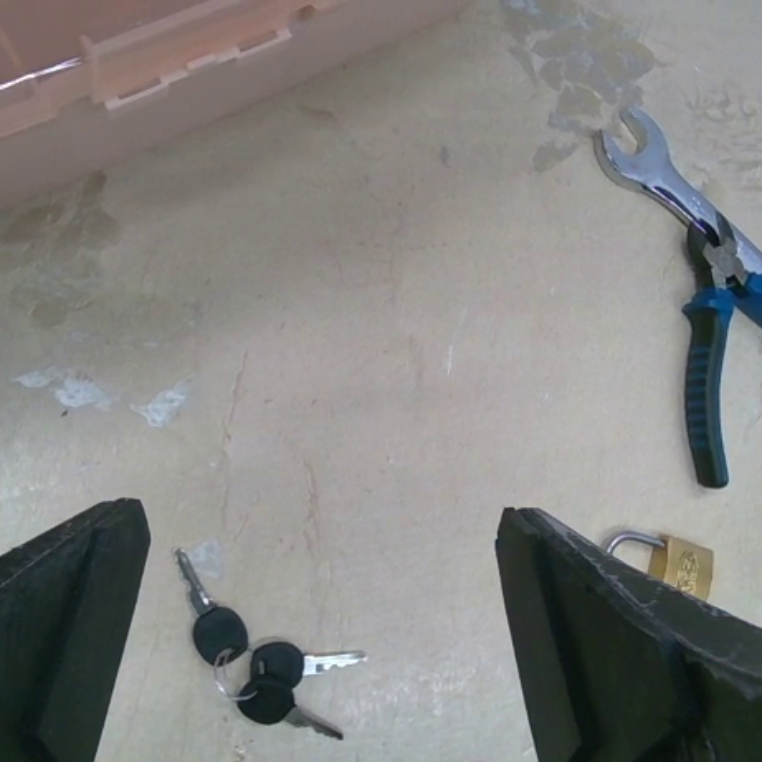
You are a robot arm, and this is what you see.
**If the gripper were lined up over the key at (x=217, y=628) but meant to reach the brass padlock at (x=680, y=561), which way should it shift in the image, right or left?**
Right.

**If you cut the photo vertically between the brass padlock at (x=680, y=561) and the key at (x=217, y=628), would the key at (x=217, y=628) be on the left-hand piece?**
Yes.

